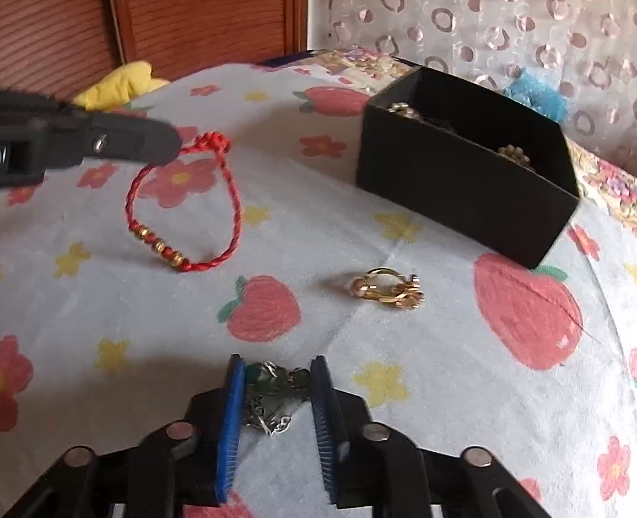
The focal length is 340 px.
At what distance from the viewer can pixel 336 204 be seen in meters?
0.197

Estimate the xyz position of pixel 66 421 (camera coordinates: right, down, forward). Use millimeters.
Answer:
(-104, 67, 101)

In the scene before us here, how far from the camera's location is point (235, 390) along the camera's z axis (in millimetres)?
94

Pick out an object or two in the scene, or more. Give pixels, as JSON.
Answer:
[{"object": "red cord bracelet", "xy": [183, 212]}]

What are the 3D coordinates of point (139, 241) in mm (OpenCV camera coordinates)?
(-98, -11, 170)

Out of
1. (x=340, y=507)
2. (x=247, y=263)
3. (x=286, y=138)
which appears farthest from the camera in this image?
(x=286, y=138)

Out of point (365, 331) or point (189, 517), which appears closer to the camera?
point (189, 517)

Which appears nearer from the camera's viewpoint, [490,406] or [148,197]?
[490,406]

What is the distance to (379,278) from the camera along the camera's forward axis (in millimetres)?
162

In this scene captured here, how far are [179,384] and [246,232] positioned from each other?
3.46 inches

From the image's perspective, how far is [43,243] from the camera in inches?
6.50

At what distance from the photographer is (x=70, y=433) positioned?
98 millimetres

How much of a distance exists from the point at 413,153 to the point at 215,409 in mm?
155

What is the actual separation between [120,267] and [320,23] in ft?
7.609

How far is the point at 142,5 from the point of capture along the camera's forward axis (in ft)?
1.949

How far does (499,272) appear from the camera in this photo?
0.172 metres

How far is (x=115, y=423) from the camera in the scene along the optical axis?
0.345 ft

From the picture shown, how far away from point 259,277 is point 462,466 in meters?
0.121
